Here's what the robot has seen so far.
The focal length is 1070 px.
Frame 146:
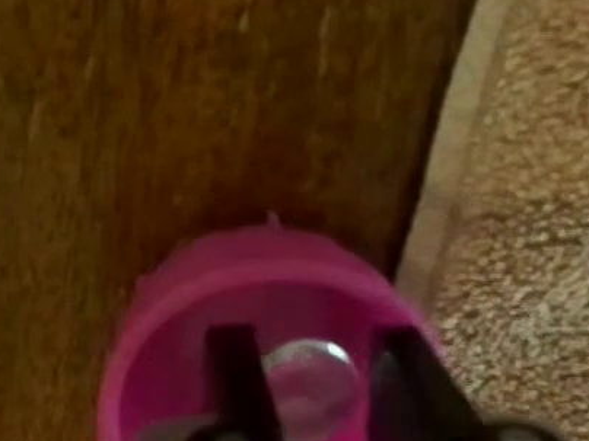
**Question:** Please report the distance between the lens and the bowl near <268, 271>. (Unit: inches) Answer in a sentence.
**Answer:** Looking through the camera, the bowl near <268, 271> is about 6.8in away.

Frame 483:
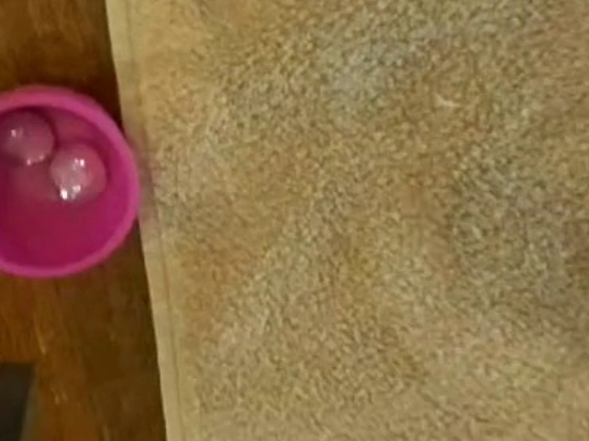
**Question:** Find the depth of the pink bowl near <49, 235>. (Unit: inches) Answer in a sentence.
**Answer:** The distance from the camera to the pink bowl near <49, 235> is 13.5in.

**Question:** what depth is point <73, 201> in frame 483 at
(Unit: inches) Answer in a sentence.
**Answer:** From the lens, point <73, 201> in frame 483 is about 13.6in away.

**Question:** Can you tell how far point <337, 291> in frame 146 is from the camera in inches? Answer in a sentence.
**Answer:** Point <337, 291> in frame 146 appears at a camera distance of 7.0in.

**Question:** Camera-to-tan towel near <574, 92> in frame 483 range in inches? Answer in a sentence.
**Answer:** Looking through the camera, the tan towel near <574, 92> in frame 483 is about 13.9in away.

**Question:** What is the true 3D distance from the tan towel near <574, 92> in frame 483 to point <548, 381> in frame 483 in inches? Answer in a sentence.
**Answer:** A straight line from the tan towel near <574, 92> in frame 483 to point <548, 381> in frame 483 would be 4.3in long.

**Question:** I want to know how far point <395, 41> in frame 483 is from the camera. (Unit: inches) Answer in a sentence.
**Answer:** Point <395, 41> in frame 483 has a depth from the camera of 13.3in.

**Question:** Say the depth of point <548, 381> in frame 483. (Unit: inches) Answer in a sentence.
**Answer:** In camera coordinates, point <548, 381> in frame 483 has a depth of 15.8in.

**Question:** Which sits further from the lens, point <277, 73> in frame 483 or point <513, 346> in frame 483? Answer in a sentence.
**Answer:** Of point <513, 346> in frame 483 and point <277, 73> in frame 483, the more distant from the viewpoint is point <513, 346> in frame 483.

